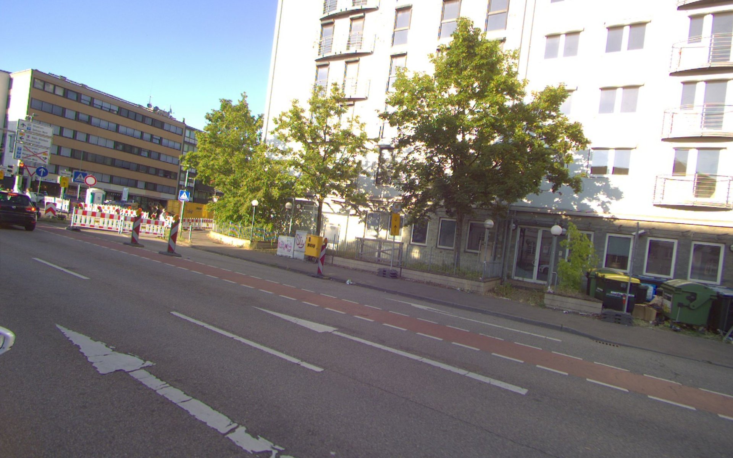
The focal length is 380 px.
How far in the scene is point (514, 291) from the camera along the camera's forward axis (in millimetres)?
16294

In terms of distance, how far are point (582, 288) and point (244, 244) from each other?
676 inches

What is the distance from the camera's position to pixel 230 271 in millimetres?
12226

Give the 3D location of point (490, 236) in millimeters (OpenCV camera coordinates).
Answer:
(6382, -136, 19671)

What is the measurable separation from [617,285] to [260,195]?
696 inches

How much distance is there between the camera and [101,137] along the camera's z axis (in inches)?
2442

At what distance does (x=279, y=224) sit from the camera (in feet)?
88.5

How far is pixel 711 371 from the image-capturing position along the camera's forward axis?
7520mm

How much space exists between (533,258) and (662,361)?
37.1ft

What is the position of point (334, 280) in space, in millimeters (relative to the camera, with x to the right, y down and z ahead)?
(-1254, 1498, 14098)

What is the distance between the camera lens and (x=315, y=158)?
19.1 m

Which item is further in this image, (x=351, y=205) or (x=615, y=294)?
(x=351, y=205)

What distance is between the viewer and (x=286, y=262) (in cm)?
1760

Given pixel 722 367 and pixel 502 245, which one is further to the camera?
pixel 502 245

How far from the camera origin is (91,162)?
61.3 meters

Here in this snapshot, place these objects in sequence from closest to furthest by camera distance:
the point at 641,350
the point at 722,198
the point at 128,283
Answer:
the point at 128,283
the point at 641,350
the point at 722,198

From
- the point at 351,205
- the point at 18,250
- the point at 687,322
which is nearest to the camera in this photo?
the point at 18,250

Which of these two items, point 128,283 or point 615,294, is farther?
point 615,294

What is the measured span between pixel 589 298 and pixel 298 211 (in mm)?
18591

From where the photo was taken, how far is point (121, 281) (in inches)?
311

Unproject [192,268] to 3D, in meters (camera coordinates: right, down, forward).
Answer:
(-5.32, 0.86, 11.39)

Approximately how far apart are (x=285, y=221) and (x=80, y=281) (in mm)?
19573

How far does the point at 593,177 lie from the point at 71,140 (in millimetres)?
70866
